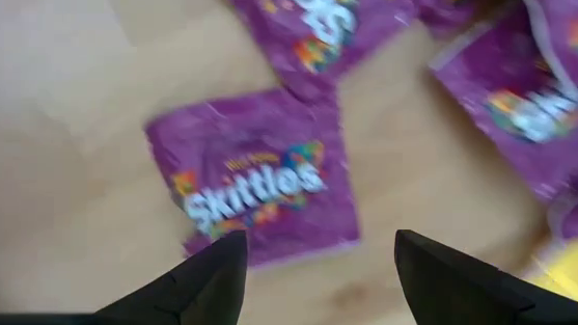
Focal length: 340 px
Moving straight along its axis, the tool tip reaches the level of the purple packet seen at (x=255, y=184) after 0.031 m.
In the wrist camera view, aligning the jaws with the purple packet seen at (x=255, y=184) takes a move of 0.024 m to the left and 0.010 m up.
